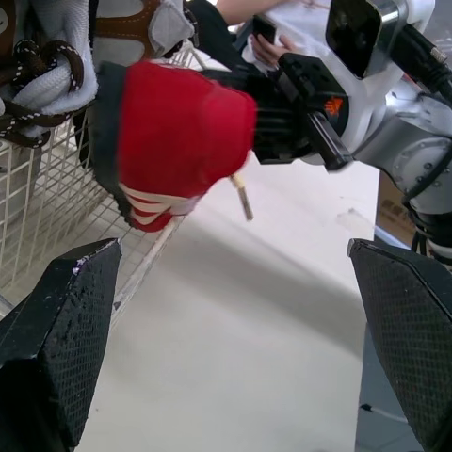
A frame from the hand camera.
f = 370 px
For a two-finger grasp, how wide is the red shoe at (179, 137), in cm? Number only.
6.5
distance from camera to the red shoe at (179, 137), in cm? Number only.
14.7
